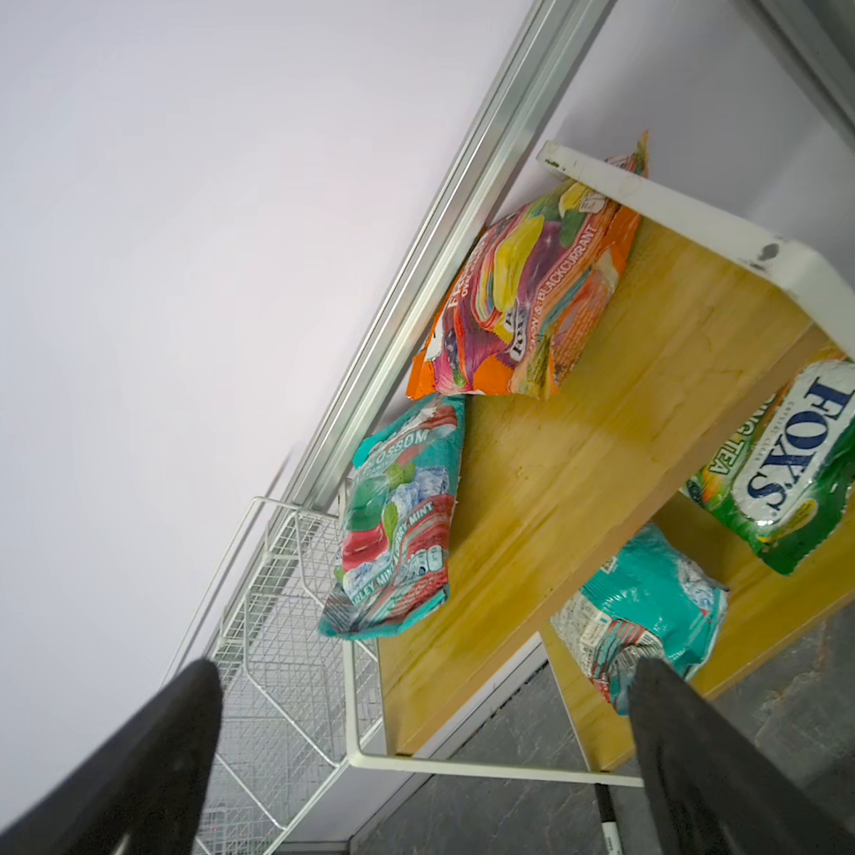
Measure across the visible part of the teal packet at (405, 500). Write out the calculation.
True size ≈ 14.2 cm
Opposite edges: (379, 638), (425, 398)
Size in the image = sqrt((425 - 379)^2 + (638 - 398)^2) = 244 px
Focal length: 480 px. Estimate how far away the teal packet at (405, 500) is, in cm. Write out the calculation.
Depth = focal length * true size / size in the image = 480 * 14.2 / 244 = 27.9 cm
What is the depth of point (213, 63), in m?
0.272
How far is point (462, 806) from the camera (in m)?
0.665
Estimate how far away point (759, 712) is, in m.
0.407
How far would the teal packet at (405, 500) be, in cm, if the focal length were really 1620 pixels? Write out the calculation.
Depth = focal length * true size / size in the image = 1620 * 14.2 / 244 = 94.3 cm
